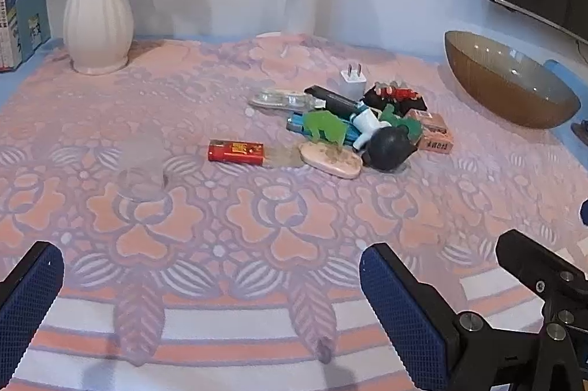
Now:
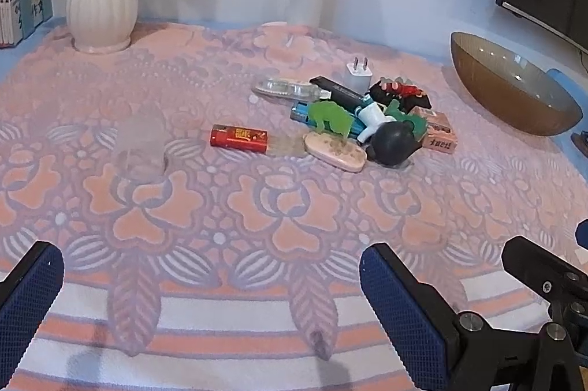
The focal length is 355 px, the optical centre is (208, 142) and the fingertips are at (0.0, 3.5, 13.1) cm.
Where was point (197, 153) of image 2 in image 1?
[195, 169]
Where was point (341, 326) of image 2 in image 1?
[340, 330]
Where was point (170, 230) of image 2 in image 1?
[172, 245]
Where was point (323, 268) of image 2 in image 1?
[321, 275]
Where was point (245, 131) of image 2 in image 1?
[242, 145]
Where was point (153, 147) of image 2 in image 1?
[153, 165]
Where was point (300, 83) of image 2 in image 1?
[295, 93]
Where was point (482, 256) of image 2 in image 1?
[481, 255]
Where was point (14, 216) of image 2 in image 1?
[21, 237]
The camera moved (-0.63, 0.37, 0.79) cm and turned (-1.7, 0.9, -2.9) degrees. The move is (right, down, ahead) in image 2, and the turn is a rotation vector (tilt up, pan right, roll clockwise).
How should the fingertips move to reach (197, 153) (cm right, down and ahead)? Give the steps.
Same point in image 1: (195, 169)
Lens distortion: small
Without the rotation = (195, 169) rotated by (1.7, -0.9, 2.9) degrees = (188, 158)
Parallax in x = 188 - 197 = -9 px, too small to triangulate
Depth by eye: about 27.2 cm
Right of the camera = (x - centre x) * depth / focal length = (197 - 208) * 27.2 / 355 = -0.8 cm
Down from the camera = (y - centre y) * depth / focal length = (153 - 142) * 27.2 / 355 = 0.8 cm
From the fingertips = (right, down, depth) - fingertips = (-0.8, 0.8, 27.2) - (0.0, 3.5, 13.1) = (-0.8, -2.7, 14.1) cm
Between the fingers? no
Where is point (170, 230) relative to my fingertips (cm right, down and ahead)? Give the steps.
Same point in image 1: (172, 245)
Lens distortion: small
Without the rotation = (172, 245) rotated by (1.7, -0.9, 2.9) degrees = (162, 232)
Parallax in x = 162 - 170 = -8 px, too small to triangulate
Depth by eye: about 20.8 cm
Right of the camera: about -2.3 cm
Down from the camera: about 5.3 cm
From the fingertips = (right, down, depth) - fingertips = (-2.3, 5.3, 20.8) - (0.0, 3.5, 13.1) = (-2.3, 1.8, 7.7) cm
Between the fingers? no
